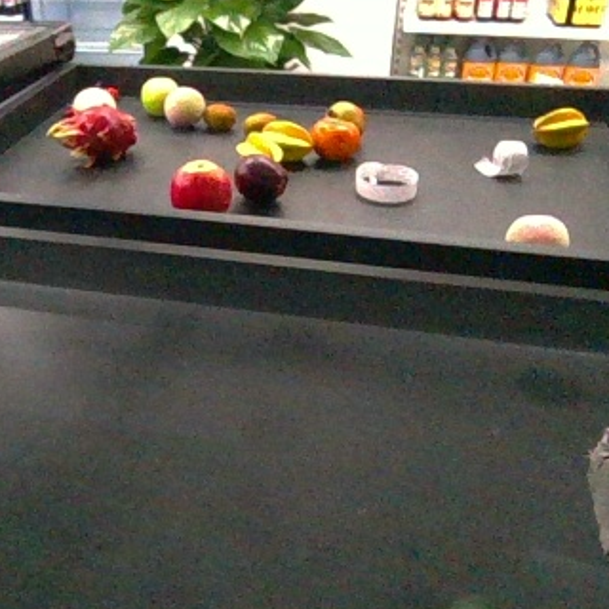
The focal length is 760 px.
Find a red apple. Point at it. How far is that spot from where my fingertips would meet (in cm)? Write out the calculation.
Where the fingertips would meet: pixel (262, 448), depth ≈ 10.0 cm
Red apple: pixel (198, 183), depth ≈ 113.5 cm
Ahead = object depth − fingertip depth = 113.5 − 10.0 = 103.5 cm
Right of the fingertips ≈ -1.4 cm
Down from the fingertips ≈ -16.3 cm
Total distance = √(ahead² + right² + down²) = √(103.5² + (-1.4)² + (-16.3)²) = 104.8 cm
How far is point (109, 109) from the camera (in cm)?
136.9
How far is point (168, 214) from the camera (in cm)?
101.1
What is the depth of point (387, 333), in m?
0.901
